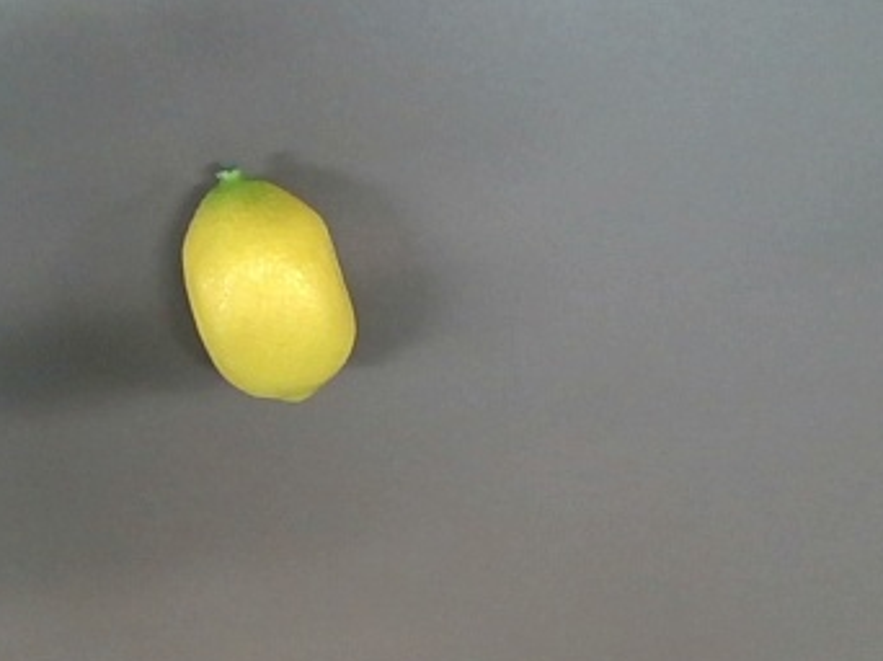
Prompt: Of the two sideways gaps around the lemon at [269, 298], is the gap to the left border the larger one?
Response: No

Prompt: After spinning the image half a turn, is the lemon at [269, 298] on the right-hand side?
Response: Yes

